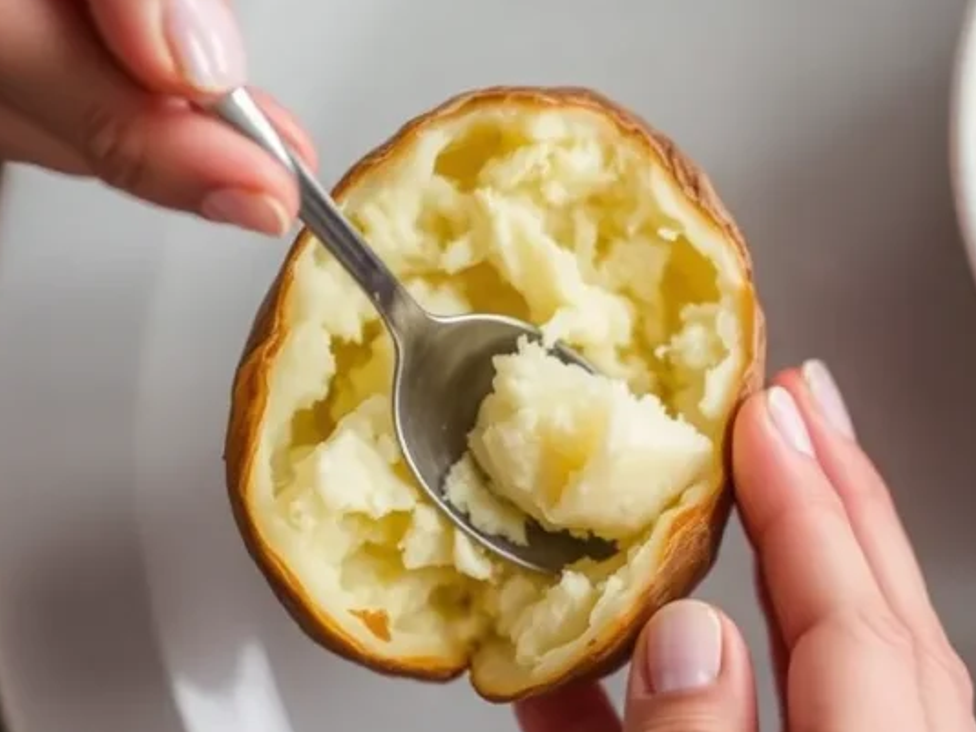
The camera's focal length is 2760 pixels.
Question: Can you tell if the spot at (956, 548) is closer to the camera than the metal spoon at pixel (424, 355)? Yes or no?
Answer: no

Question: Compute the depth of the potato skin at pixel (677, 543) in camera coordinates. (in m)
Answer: Maybe 0.417 m.

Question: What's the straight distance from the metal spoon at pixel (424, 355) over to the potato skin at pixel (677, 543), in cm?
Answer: About 5.0 cm apart.

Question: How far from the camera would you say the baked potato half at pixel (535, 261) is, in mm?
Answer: It's 432 mm away.

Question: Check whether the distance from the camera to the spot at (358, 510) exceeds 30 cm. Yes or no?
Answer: yes

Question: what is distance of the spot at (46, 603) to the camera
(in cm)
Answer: I'd estimate 49.2 cm.

